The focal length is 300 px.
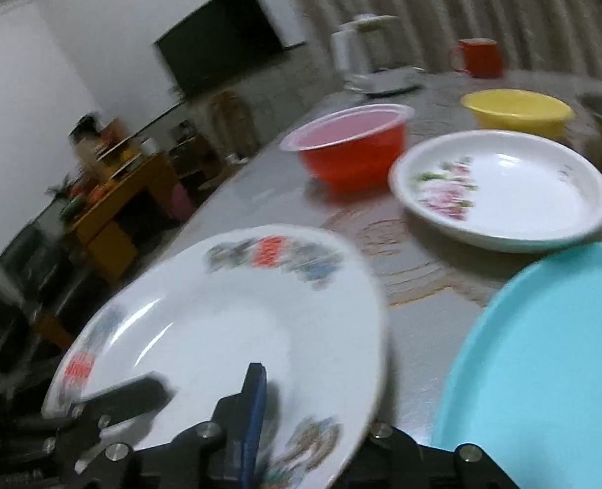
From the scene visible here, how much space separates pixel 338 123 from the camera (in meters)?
0.302

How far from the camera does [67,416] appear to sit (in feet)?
0.295

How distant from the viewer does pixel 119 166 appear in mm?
2602

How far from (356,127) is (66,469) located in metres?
0.350

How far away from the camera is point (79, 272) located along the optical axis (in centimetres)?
197.2

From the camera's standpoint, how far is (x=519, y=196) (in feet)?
0.546

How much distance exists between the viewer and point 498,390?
0.086 m

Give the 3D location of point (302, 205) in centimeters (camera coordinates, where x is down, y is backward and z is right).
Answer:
(-3.5, -27.1, 0.1)

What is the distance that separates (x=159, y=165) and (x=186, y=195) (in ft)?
1.503

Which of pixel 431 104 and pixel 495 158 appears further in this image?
pixel 431 104

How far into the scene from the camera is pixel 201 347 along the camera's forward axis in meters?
0.156

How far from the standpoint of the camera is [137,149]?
2.707 m

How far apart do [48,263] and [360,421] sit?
2816 millimetres

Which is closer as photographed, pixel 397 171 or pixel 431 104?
pixel 397 171

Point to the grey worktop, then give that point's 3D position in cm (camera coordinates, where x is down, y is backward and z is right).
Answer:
(418, 322), at (3.6, -13.2, 5.6)

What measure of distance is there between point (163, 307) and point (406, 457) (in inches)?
6.69

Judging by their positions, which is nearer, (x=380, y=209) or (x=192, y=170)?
(x=380, y=209)

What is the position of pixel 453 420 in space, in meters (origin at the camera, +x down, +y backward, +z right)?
(0.058, -0.082, 0.054)
